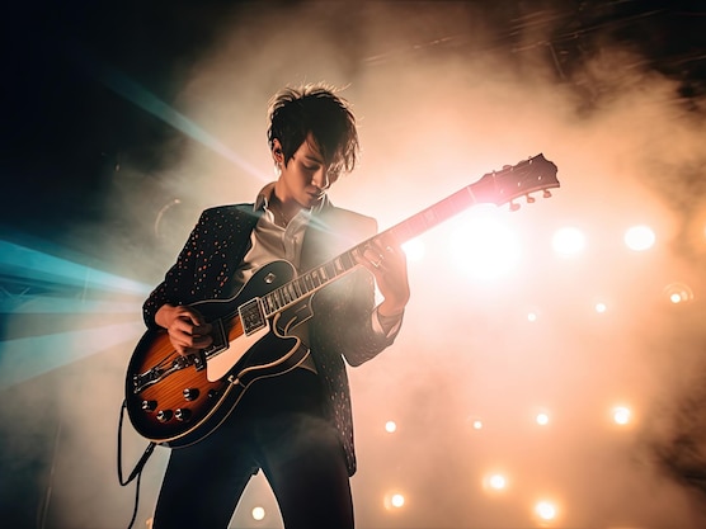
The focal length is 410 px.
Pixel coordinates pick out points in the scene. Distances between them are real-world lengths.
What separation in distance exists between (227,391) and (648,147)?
12.6ft

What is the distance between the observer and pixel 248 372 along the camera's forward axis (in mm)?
1640

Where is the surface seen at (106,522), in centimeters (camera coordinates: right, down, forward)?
(-221, 230, 361)

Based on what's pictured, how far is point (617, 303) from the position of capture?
4037 millimetres

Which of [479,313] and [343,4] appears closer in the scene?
[343,4]

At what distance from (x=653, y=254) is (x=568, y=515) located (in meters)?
2.79

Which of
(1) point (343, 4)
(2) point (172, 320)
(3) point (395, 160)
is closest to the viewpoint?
(2) point (172, 320)

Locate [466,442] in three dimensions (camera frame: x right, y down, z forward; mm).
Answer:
(1256, 1973, 4648)

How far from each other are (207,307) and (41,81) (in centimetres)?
320

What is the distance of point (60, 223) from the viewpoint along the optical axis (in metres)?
3.82

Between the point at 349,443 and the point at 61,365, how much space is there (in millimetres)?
3321

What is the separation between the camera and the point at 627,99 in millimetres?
3517

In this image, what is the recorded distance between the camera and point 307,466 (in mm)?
1472

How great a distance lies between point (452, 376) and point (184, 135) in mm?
3760

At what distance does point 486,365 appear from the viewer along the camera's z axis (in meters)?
4.54

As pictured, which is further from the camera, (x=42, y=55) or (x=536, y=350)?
(x=536, y=350)

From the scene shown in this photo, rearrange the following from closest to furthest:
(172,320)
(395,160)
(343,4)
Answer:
1. (172,320)
2. (343,4)
3. (395,160)

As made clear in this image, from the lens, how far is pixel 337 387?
179 centimetres

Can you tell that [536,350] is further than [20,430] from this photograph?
Yes

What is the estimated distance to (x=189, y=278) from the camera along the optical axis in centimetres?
205

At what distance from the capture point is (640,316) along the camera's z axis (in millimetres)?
4038

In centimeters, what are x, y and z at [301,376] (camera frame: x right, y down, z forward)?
(-21, 46, 171)

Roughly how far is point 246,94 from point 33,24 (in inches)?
69.5
